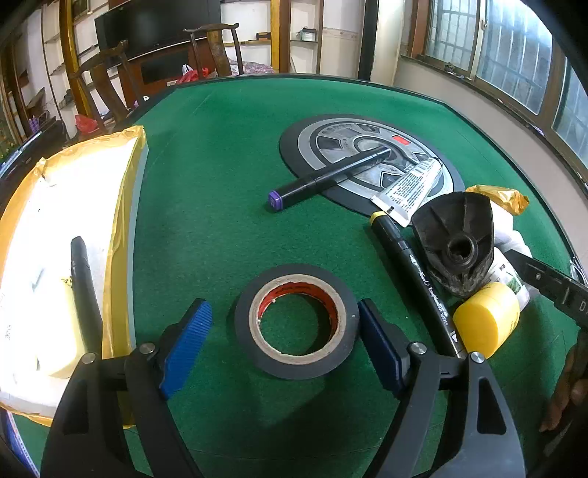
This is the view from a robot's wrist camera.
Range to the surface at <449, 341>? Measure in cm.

About 9.0 cm

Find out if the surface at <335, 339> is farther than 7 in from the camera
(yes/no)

No

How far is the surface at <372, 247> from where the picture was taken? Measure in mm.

About 146 mm

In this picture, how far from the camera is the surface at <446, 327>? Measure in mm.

About 95 mm

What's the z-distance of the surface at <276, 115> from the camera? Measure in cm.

About 28.3 cm

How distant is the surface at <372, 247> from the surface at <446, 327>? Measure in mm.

About 74 mm

